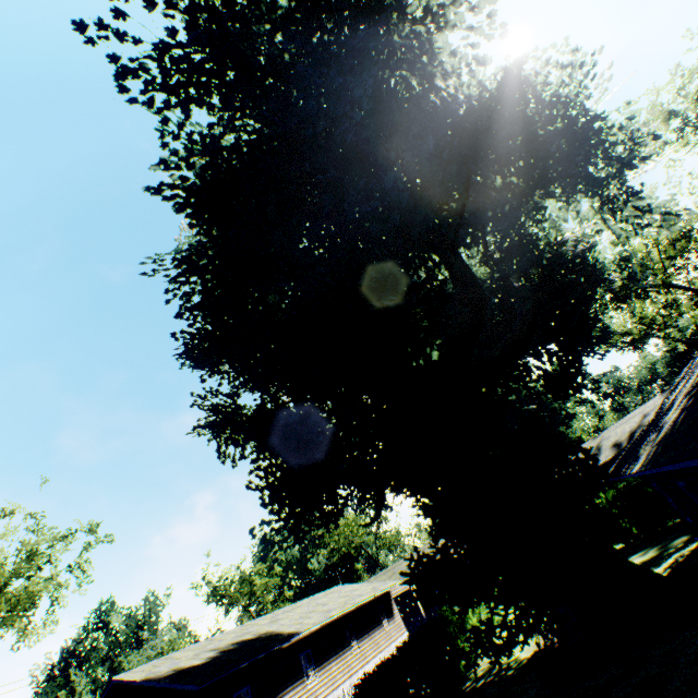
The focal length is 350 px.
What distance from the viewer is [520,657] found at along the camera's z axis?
13648 mm

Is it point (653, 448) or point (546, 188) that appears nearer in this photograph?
point (653, 448)

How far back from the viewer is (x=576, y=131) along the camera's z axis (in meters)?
13.9

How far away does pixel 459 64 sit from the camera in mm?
13656

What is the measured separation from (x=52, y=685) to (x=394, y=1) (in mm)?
105278

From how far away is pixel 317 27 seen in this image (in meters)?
7.95

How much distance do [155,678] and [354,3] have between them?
26.8 meters

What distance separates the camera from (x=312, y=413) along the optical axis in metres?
17.1

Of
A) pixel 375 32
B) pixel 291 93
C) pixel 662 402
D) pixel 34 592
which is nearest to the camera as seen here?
pixel 375 32

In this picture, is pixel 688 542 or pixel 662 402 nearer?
pixel 662 402

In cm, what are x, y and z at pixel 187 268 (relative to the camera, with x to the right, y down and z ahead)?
(-901, -446, 1941)

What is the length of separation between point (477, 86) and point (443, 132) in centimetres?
233

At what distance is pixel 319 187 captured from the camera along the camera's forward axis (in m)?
12.4

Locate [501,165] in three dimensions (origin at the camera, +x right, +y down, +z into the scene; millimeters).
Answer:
(5749, -6944, 13188)

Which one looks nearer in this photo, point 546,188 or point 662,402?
point 546,188

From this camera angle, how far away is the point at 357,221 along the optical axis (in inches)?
531

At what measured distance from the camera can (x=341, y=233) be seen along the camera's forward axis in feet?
44.6

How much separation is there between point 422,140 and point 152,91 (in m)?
9.30

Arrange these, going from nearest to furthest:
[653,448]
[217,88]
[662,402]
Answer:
1. [653,448]
2. [217,88]
3. [662,402]

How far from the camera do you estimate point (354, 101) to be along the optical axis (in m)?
10.7

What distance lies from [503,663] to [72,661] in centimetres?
9821

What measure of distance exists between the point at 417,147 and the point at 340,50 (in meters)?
6.39

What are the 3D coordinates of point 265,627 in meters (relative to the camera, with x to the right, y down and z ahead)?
(-5.46, 18.24, 22.84)
